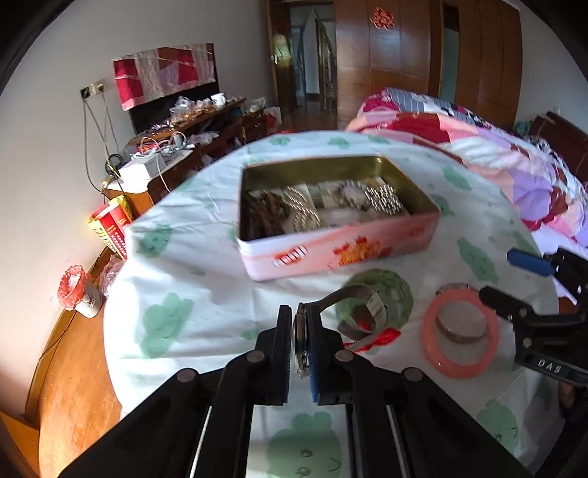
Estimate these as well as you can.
Input: How far is the spot at pixel x=223, y=294 from me, looking through this camera?
Output: About 186 mm
Input: If I drew a straight line from the spot at pixel x=239, y=80 to the spot at pixel x=462, y=236, how long would it be?
Output: About 2512 mm
Input: Distance to the spot at pixel x=239, y=80 exceeds distance to the spot at pixel x=129, y=152 by how much?
Output: About 770 mm
Input: Between the spot at pixel x=177, y=207 and the spot at pixel x=462, y=235, what's closest to the camera?
Output: The spot at pixel x=462, y=235
Input: For my depth test, please say which of the spot at pixel x=291, y=109 and the spot at pixel x=462, y=236 is the farther object.
Output: The spot at pixel x=291, y=109
Input: How far is the spot at pixel x=177, y=207 located from the spot at pixel x=223, y=294?
Output: About 176 mm
Input: Compute the norm of the vector from the spot at pixel x=291, y=109 to the spot at pixel x=129, y=152.
Output: About 2922 mm
